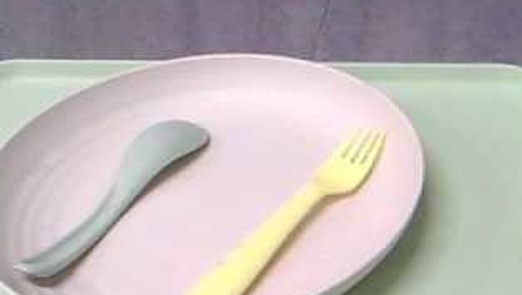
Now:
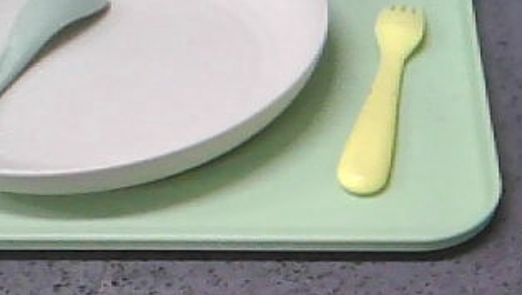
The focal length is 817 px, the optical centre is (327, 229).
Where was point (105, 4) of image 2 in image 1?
[207, 139]
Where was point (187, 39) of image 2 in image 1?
[282, 176]
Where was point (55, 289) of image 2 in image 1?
out of view
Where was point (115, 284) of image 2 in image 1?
out of view
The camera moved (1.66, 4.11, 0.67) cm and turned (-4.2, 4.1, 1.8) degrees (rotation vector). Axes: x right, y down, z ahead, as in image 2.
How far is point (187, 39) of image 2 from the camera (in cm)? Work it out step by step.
Match in image 1: (282, 176)
Lens distortion: small
With the camera's turn undone = (282, 176) rotated by (4.2, -4.1, -1.8) degrees = (220, 117)
Disparity in y = 117 - 39 = 78 px
Pixels from centre = 117 - 229 = -112 px
Depth = (focal length * move down - pixels from centre * move ahead) / disparity = (817 * 4.11 - (-112) * 0.67) / 78 = (3357.87 - (-75.04)) / 78 = 3432.91 / 78 = 44.0 cm
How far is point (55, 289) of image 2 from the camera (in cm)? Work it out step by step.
Match in image 1: out of view, so can't triangulate
Estimated depth ≈ 32.1 cm
